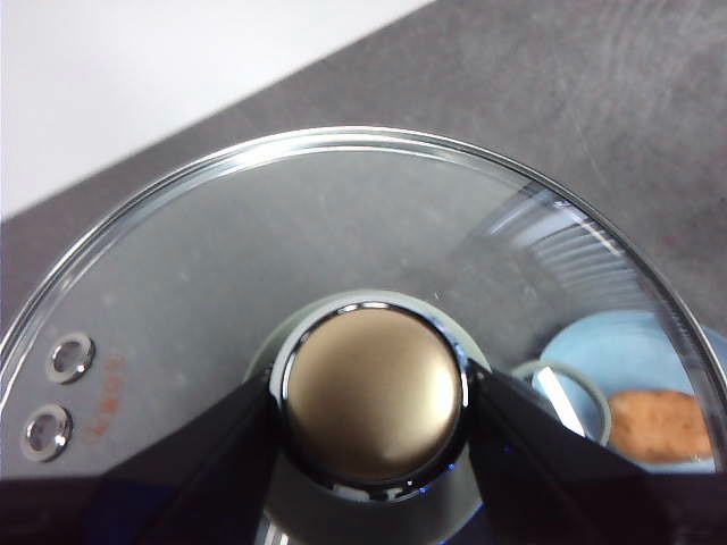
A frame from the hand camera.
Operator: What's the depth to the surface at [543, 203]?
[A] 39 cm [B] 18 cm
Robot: B
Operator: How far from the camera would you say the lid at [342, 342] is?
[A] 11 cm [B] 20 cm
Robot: A
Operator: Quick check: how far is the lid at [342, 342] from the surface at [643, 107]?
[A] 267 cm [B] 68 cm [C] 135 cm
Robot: B
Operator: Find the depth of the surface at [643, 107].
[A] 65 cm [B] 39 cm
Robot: A
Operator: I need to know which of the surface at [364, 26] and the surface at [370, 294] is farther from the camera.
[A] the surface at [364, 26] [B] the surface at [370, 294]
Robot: A
